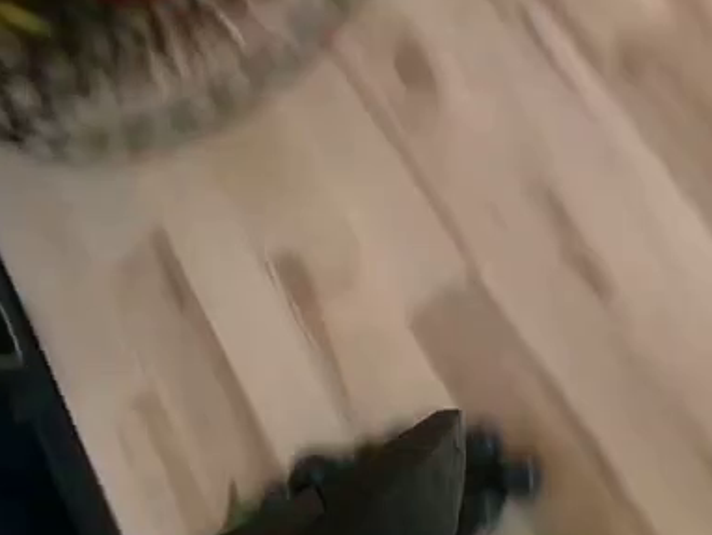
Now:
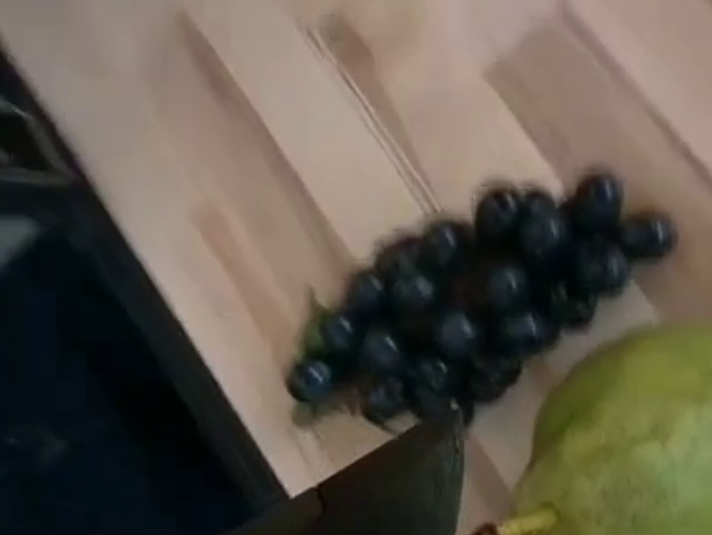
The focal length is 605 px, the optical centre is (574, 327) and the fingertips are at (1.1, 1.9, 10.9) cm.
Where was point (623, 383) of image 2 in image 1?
out of view
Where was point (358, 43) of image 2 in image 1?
[306, 281]
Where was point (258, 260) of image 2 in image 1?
[190, 450]
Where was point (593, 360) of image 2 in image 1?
out of view
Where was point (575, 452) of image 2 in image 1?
out of view
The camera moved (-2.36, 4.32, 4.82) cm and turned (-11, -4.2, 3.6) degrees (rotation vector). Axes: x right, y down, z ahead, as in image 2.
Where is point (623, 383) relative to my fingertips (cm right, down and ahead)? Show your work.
Match in image 1: out of view, so can't triangulate
Estimated depth: about 16.3 cm
Right of the camera = (x - centre x) * depth / focal length = (623 - 574) * 16.3 / 605 = 1.3 cm
Down from the camera = (y - centre y) * depth / focal length = (383 - 327) * 16.3 / 605 = 1.5 cm
From the fingertips = (right, down, depth) - fingertips = (1.3, 1.5, 16.3) - (1.1, 1.9, 10.9) = (0.2, -0.4, 5.4) cm
Between the fingers? no
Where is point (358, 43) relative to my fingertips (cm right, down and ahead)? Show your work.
Match in image 1: (306, 281)
Lens distortion: small
Corrected for the turn = (306, 281) rotated by (11, 4.2, -3.6) degrees = (344, 180)
Parallax in y = 180 - 43 = 137 px
Pixels from centre = 180 - 327 = -147 px
Depth = (focal length * move down - pixels from centre * move ahead) / parallax = (605 * 4.32 - (-147) * 4.82) / 137 = (2613.6 - (-708.54)) / 137 = 3322.14 / 137 = 24.2 cm
Right of the camera: about -8.7 cm
Down from the camera: about -11.5 cm
From the fingertips = (right, down, depth) - fingertips = (-8.7, -11.5, 24.2) - (1.1, 1.9, 10.9) = (-9.8, -13.4, 13.3) cm
Between the fingers? no
